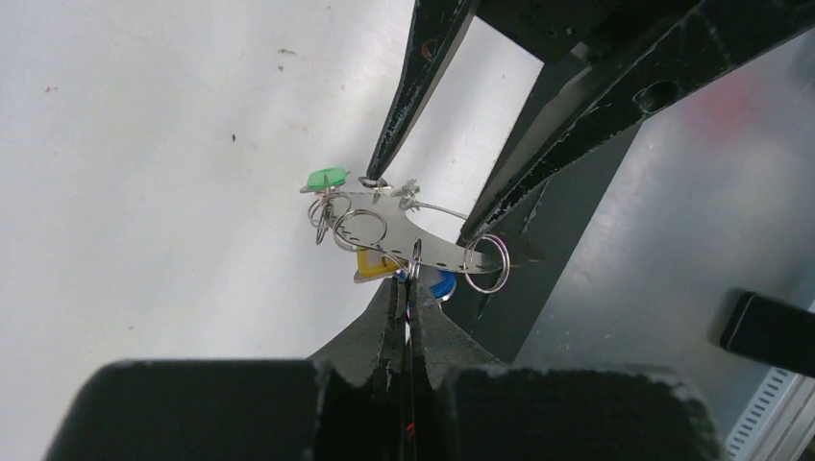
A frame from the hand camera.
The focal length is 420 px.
How far forward of the tool tip is the yellow tag at (375, 264), along the tool axis? Measure in cm.
Answer:
2.0 cm.
Which direction and how far sideways to align the fingertips with the yellow tag at (375, 264)? Measure in cm.
Answer:
Left: 1.4 cm.
